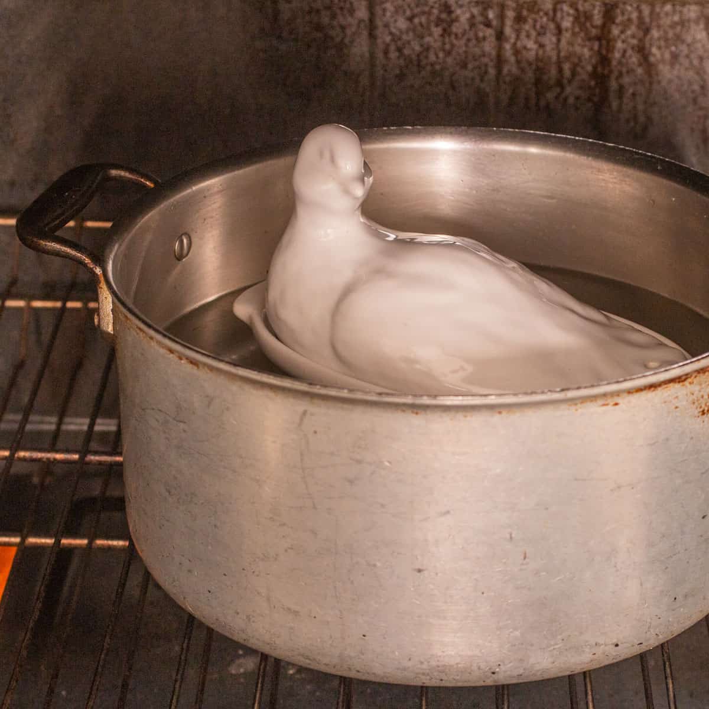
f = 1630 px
Question: Depth of the pot handle near x=64, y=211 from the viewer?
Answer: Estimated at 75.1cm.

Question: So how far is the ceramic bird lid near x=422, y=302 from the pot handle near x=64, y=211?
Answer: That's roughly 17.6cm.

